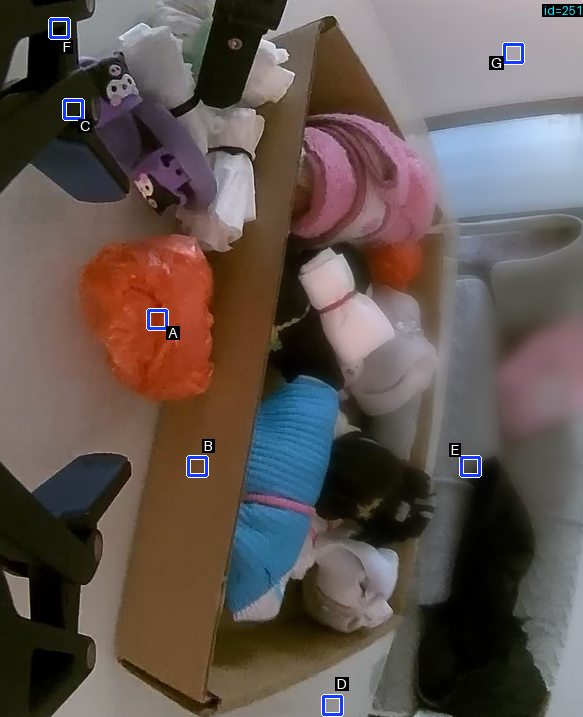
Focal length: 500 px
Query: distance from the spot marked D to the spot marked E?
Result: 96.6 cm
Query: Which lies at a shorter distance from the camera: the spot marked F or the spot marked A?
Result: the spot marked F
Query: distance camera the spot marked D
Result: 34.4 cm
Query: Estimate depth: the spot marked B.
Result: 16.4 cm
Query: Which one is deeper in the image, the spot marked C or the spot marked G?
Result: the spot marked G
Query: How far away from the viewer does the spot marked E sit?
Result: 121.1 cm
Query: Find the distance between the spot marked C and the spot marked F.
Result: 1.6 cm
